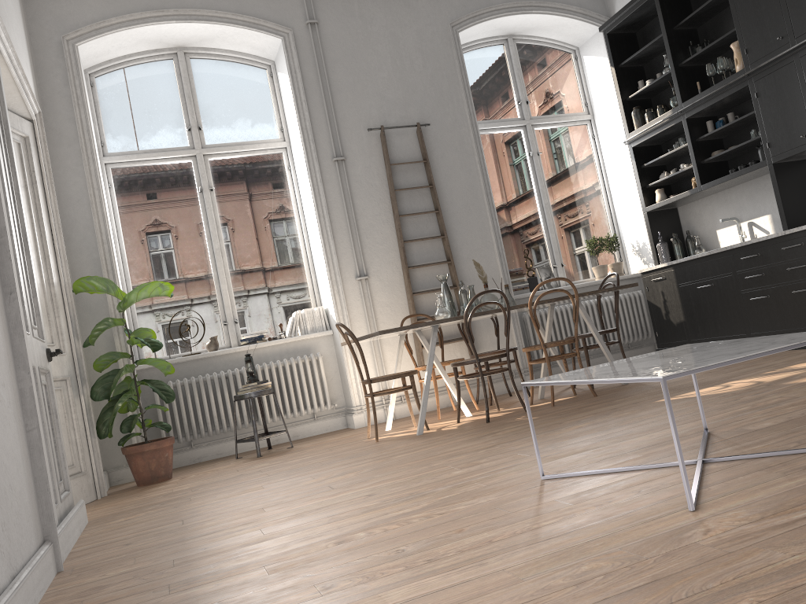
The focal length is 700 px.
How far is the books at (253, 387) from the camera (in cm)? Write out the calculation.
Edges: (239, 390), (272, 384)
True span ≈ 28.5 cm
Span in the image = √((272 - 239)² + (390 - 384)²) = 34 px
Distance = focal length · true span / span in the image = 700 · 28.5 / 34 = 586.8 cm
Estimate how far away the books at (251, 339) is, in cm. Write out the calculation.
Edges: (240, 341), (265, 337)
True span ≈ 23.7 cm
Span in the image = √((265 - 240)² + (341 - 337)²) = 25 px
Distance = focal length · true span / span in the image = 700 · 23.7 / 25 = 663.6 cm
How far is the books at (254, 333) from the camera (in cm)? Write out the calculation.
Edges: (240, 336), (267, 332)
True span ≈ 24.9 cm
Span in the image = √((267 - 240)² + (336 - 332)²) = 27 px
Distance = focal length · true span / span in the image = 700 · 24.9 / 27 = 645.6 cm
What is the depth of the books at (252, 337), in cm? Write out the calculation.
Edges: (241, 338), (264, 335)
True span ≈ 22.3 cm
Span in the image = √((264 - 241)² + (338 - 335)²) = 23 px
Distance = focal length · true span / span in the image = 700 · 22.3 / 23 = 678.7 cm
